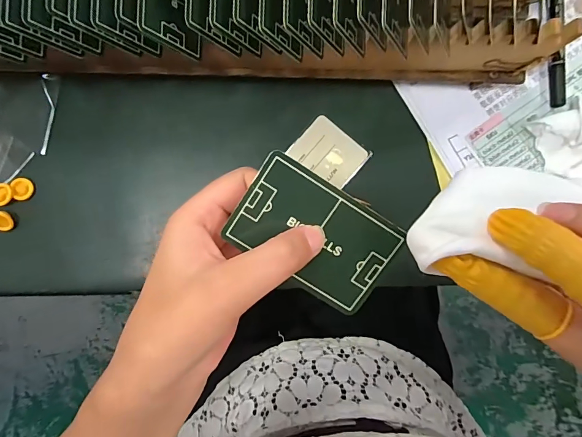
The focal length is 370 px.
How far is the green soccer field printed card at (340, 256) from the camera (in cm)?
19.3
